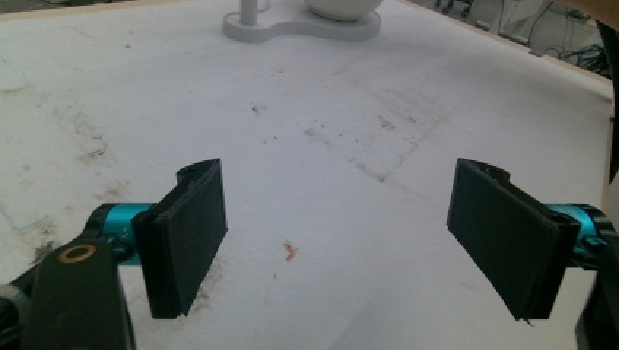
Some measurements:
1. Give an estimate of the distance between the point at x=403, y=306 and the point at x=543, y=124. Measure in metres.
0.305 m
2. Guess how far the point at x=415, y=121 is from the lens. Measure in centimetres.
29.9 cm
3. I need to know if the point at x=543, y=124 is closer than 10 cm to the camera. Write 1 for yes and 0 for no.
0
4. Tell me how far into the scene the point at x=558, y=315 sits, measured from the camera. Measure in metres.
0.175 m
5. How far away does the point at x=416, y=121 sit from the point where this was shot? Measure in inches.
11.8 in
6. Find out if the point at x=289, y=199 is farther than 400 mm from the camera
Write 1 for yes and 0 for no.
0
